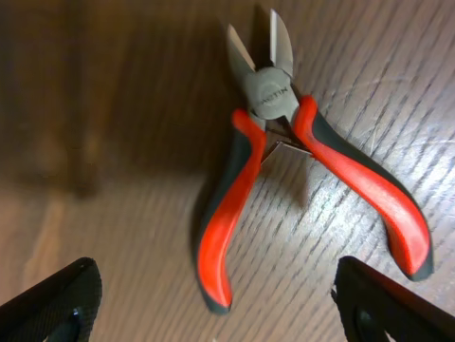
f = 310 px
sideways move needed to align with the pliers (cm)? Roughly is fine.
right: 2 centimeters

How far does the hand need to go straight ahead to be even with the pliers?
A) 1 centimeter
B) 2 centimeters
B

